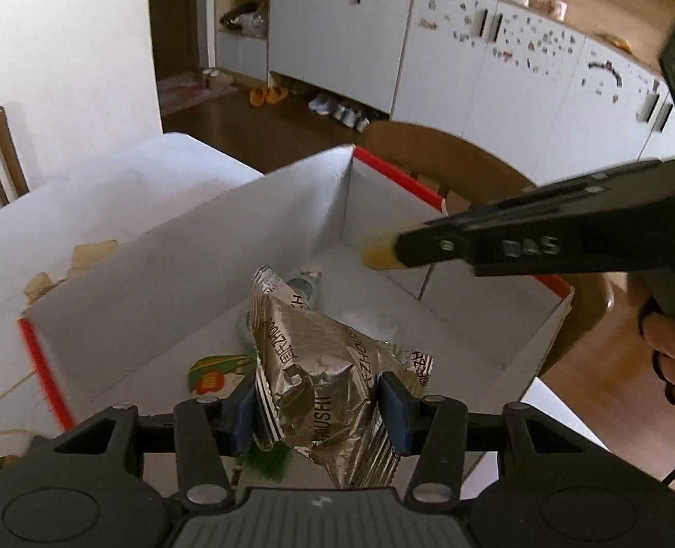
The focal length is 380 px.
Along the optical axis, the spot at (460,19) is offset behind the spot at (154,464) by 3.9 feet.
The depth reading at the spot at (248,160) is 6.2 feet.
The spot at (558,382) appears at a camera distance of 3.9 feet.
